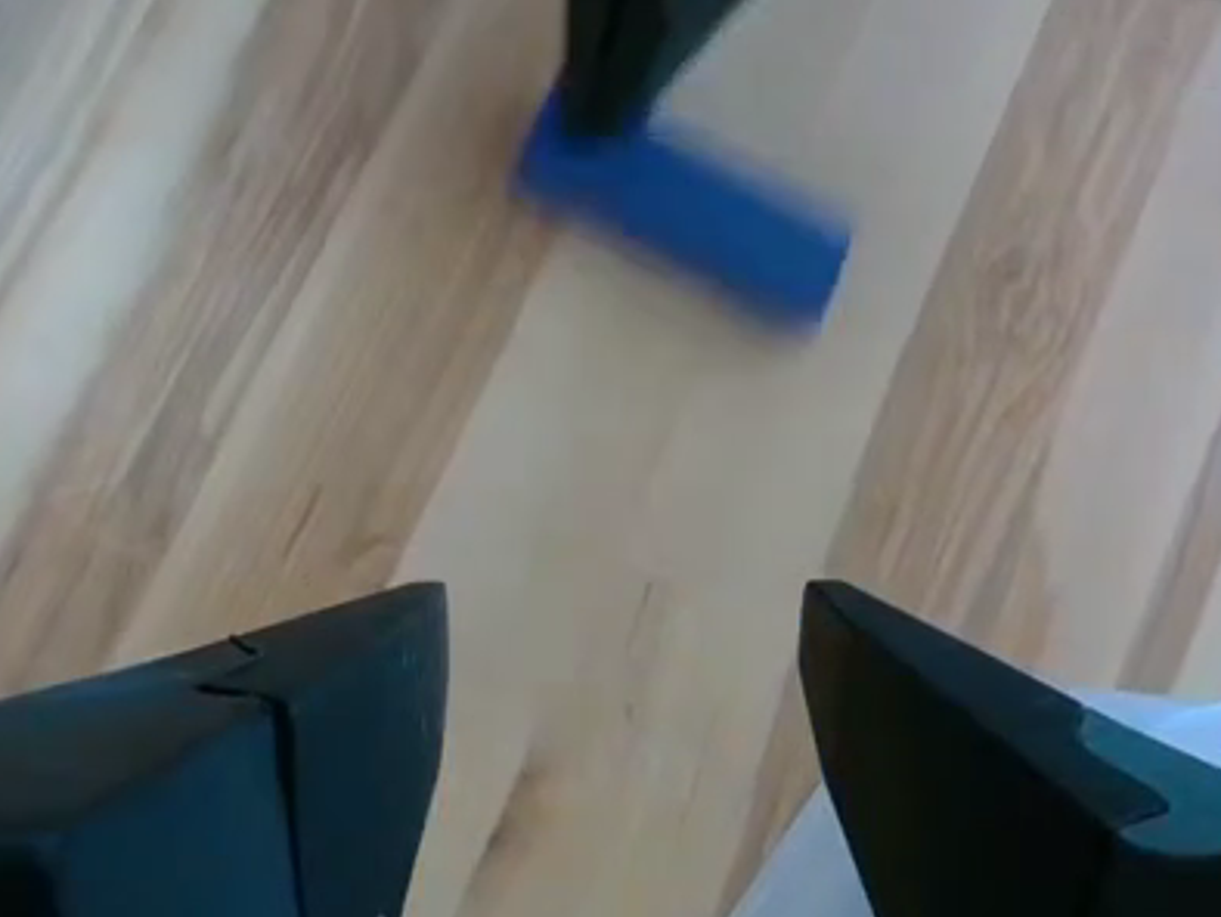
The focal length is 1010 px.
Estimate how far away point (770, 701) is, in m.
0.233
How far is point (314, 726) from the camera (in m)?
0.070
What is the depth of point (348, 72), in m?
0.215
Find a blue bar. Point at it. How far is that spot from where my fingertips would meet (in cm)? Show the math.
Where the fingertips would meet: at (626, 632), depth ≈ 11.0 cm
Blue bar: at (683, 209), depth ≈ 22.9 cm
Ahead = object depth − fingertip depth = 22.9 − 11.0 = 11.9 cm
Right of the fingertips ≈ 2.4 cm
Down from the fingertips ≈ -7.6 cm
Total distance = √(ahead² + right² + down²) = √(11.9² + 2.4² + (-7.6)²) = 14.3 cm
